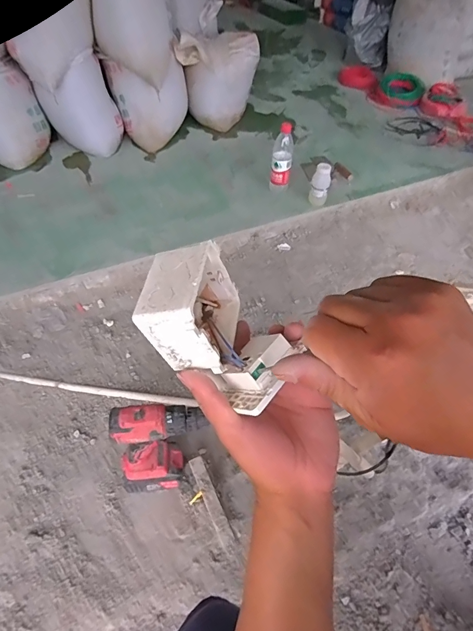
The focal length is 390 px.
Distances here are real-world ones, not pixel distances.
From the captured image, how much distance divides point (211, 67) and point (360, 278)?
987mm

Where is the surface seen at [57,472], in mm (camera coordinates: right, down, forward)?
(-358, 315, 775)

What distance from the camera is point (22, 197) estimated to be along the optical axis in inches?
48.90

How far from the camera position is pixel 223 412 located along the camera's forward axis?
298mm

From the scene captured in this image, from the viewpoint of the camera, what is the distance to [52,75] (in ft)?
3.981

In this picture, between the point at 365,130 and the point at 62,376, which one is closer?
the point at 62,376

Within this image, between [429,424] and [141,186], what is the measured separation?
1301mm

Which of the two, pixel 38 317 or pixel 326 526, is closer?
pixel 326 526

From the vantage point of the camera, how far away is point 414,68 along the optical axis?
2.025 meters

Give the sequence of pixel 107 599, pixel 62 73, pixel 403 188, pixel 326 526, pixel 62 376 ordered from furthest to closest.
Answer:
pixel 403 188, pixel 62 73, pixel 62 376, pixel 107 599, pixel 326 526

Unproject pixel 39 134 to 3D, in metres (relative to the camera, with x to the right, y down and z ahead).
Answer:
(-0.693, -0.638, 1.364)

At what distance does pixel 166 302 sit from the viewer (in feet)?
0.902

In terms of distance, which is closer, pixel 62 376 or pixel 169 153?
pixel 62 376

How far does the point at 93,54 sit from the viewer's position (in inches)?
52.51

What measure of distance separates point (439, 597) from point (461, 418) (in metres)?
0.708

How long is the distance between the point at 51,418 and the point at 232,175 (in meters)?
0.963

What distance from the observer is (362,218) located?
1380 millimetres

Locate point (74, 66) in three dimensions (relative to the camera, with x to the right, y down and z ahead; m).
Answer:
(-0.528, -0.811, 1.263)

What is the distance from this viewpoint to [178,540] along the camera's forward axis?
709 mm

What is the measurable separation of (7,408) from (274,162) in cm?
105.7

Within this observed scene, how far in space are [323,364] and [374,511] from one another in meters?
0.678

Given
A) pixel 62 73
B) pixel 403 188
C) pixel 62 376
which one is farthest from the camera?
pixel 403 188

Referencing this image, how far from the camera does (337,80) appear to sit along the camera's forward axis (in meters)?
2.092
